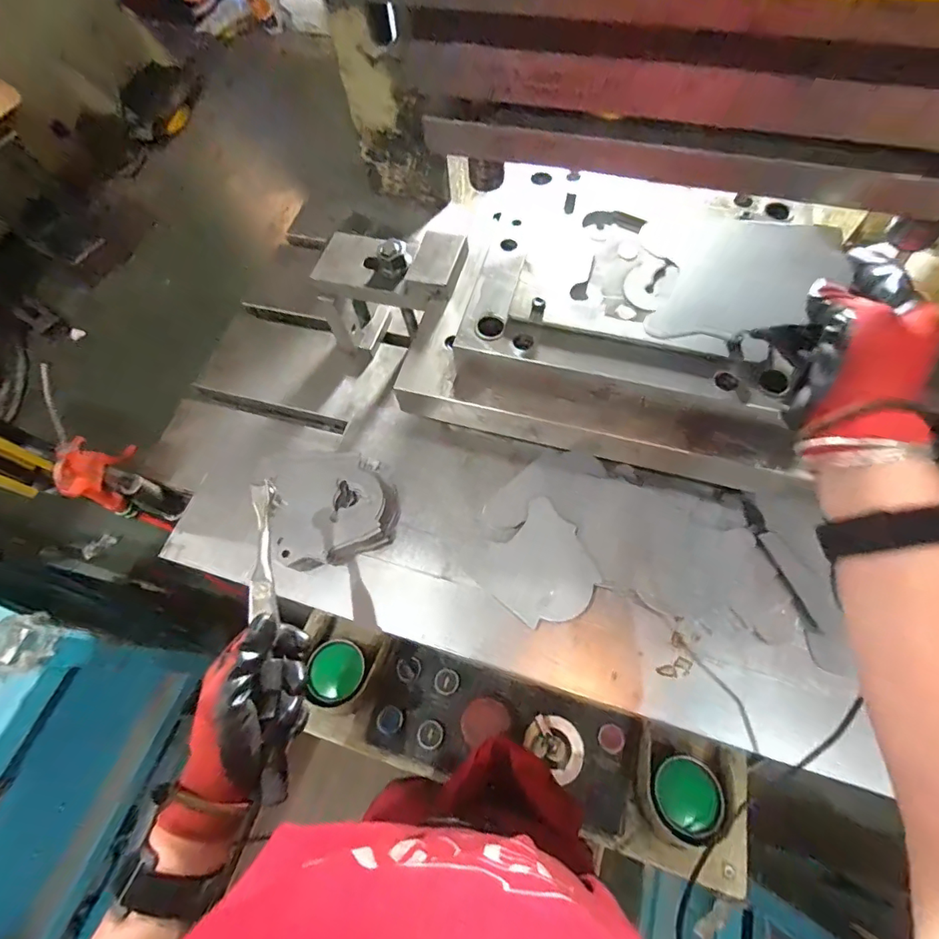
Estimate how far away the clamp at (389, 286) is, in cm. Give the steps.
Endpoints: (310, 275), (460, 275)
True size ≈ 19.7 cm
Size in pixels = 460 − 310 = 150 px
Focal length ≈ 480 px
Depth = focal length × true size ÷ size in pixels = 480 × 19.7 ÷ 150 = 63.0 cm
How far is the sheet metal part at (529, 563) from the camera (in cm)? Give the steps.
Endpoints: (491, 542), (570, 621)
True size ≈ 12.9 cm
Size in pixels = √((570 − 491)² + (621 − 542)²) = 112 px
Depth = focal length × true size ÷ size in pixels = 480 × 12.9 ÷ 112 = 55.3 cm
